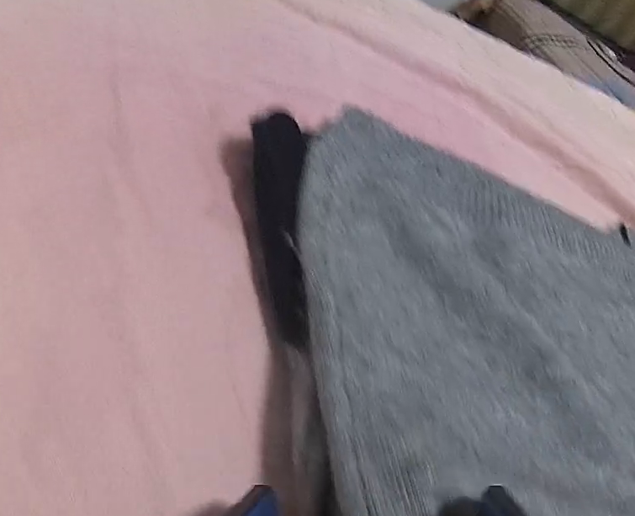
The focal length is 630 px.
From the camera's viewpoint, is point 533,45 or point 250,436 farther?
point 533,45

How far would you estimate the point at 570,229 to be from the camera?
34.6 cm

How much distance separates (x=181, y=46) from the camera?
14.43 inches

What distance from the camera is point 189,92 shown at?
32.8 centimetres

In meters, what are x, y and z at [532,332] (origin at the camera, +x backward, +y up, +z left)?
(-0.254, -0.030, -0.092)

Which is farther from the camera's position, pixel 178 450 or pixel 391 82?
pixel 391 82

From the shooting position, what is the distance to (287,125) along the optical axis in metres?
0.297

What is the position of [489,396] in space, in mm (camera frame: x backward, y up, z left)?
(-216, -50, -62)

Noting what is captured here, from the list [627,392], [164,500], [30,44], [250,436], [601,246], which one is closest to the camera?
[164,500]

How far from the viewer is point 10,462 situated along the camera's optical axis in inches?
5.82

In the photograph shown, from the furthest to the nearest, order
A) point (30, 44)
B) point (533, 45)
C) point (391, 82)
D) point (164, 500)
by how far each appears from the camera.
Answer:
point (533, 45), point (391, 82), point (30, 44), point (164, 500)

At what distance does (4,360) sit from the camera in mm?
170

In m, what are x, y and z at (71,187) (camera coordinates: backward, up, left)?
(-0.236, 0.031, 0.099)

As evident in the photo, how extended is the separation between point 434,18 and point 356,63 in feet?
0.929

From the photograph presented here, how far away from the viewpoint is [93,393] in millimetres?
175

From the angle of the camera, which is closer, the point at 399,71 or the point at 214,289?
the point at 214,289

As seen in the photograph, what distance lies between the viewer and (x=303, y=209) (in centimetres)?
25.7

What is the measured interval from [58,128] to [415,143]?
0.188 meters

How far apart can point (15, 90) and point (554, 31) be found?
1249 millimetres

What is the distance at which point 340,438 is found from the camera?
0.173 m

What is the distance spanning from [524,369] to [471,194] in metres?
0.115

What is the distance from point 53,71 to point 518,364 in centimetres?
26.6

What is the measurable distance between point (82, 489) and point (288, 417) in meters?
0.073
